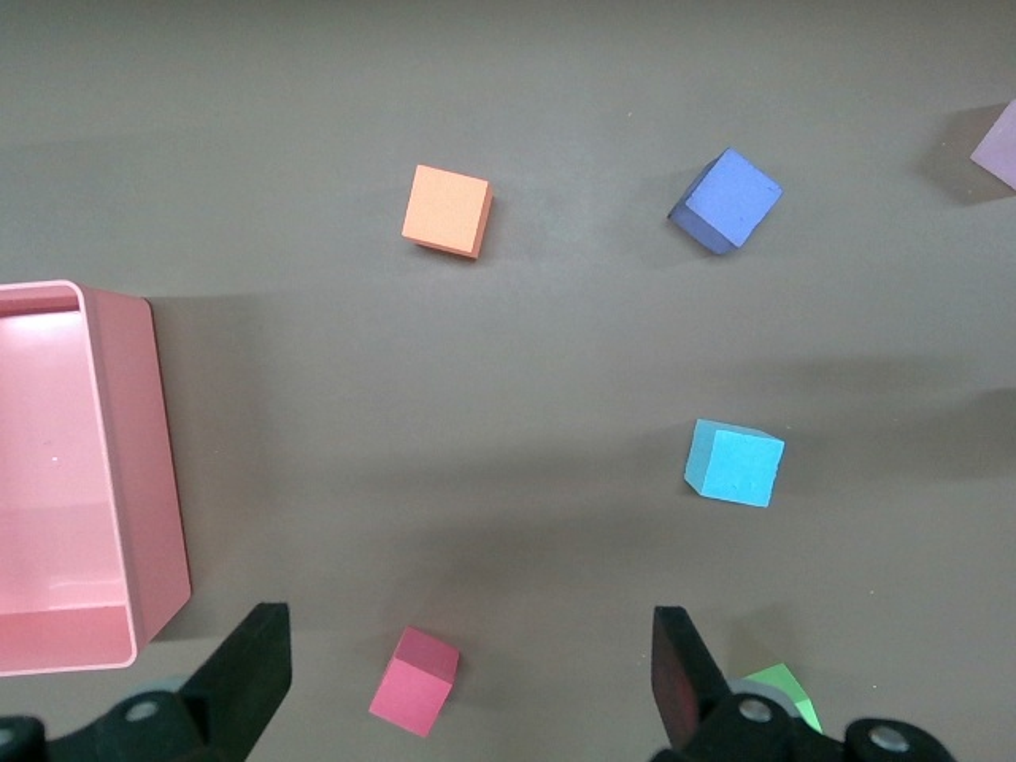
Operator: Let's figure out how wide the pink cube at (418, 678) is. Round it. Spell it out.
Robot: six centimetres
Operator: From the camera, how far is the blue block at (727, 199)? Round it. Spell it out.
Robot: fifty centimetres
Operator: The pink cube at (418, 678) is how far from the camera? Round it. Spell it out.
Robot: fifty-four centimetres
Operator: How far should the jaws open to grab the blue block at (727, 199)? Round it. Spell it out.
Robot: six centimetres
